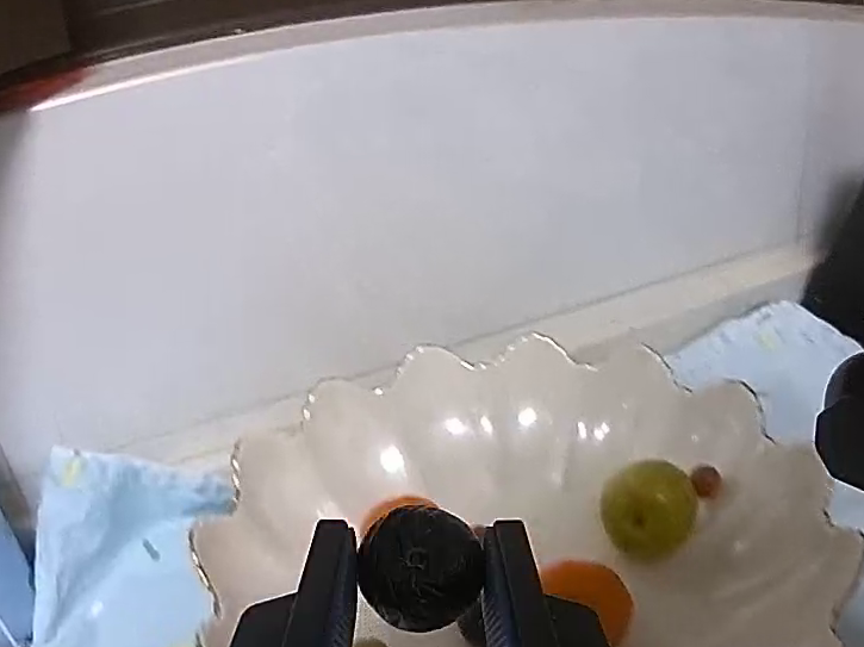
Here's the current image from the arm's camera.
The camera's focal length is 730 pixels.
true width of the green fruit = 1.9 inches
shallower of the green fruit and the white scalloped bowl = The green fruit
